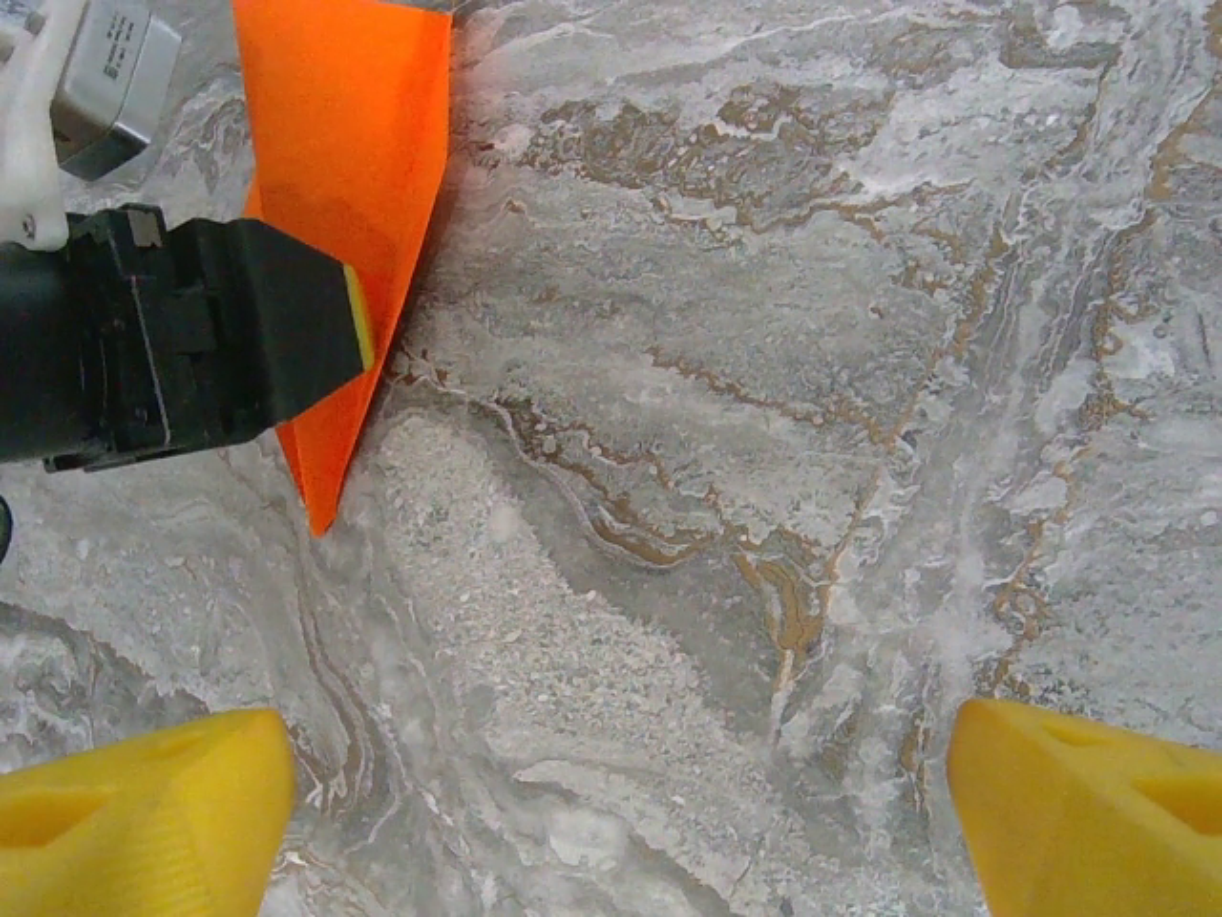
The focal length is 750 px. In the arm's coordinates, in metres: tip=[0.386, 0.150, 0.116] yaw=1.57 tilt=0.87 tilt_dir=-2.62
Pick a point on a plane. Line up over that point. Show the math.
Plane: at (354, 134)
Going straight down, the gripper lands at: (835, 705)
Offset right in the picture ~ -0.142 m
Offset up in the picture ~ 0.197 m
Picture right, in the arm's axes = (cos(yaw), sin(yaw)) = (cos(1.57), sin(1.57)) = (0.001, 1.000)
Picture up, in the arm's axes = (-sin(yaw), cos(yaw)) = (-1.000, 0.001)
Move = offset right * picture right + offset up * picture up = -0.142 * (0.001, 1.000) + 0.197 * (-1.000, 0.001) = (-0.197, -0.142) m
New position = tip + move = (0.386, 0.150) + (-0.197, -0.142) = (0.189, 0.008) m
Length of the move = sqrt((-0.197)**2 + (-0.142)**2) = 0.243 m
Already lined up (within 0.02 m)? 0.243 >= 0.02, so no
